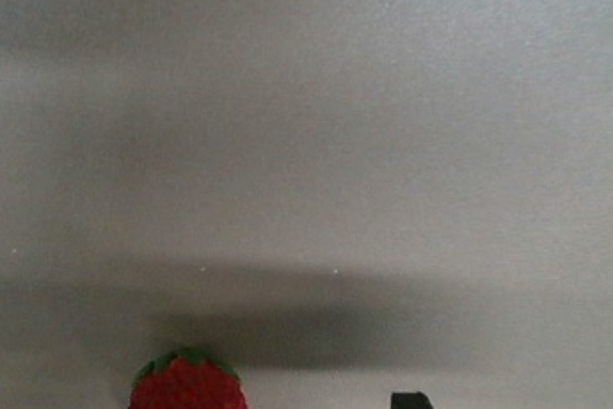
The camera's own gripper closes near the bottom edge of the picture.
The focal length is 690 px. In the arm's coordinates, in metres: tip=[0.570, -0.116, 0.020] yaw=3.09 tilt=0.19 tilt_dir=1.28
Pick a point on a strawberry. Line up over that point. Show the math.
Strawberry: pixel (189, 404)
Where the gripper would land: (195, 375)
Error right in the image ≈ -0.002 m
Error up in the image ≈ -0.005 m
Image right, in the arm's axes = (cos(yaw), sin(yaw)) = (cos(3.09), sin(3.09)) = (-0.999, 0.052)
Image up, in the arm's axes = (-sin(yaw), cos(yaw)) = (-0.052, -0.999)
Move = error right × image right + error up × image up = -0.002 × (-0.999, 0.052) + (-0.005) × (-0.052, -0.999) = (0.002, 0.005) m
Goal = tip + move = (0.570, -0.116) + (0.002, 0.005) = (0.572, -0.111) m
Length of the move = √(0.002² + 0.005²) = 0.005 m
Lined up to begin with (within 0.02 m)? 0.005 < 0.02, so yes
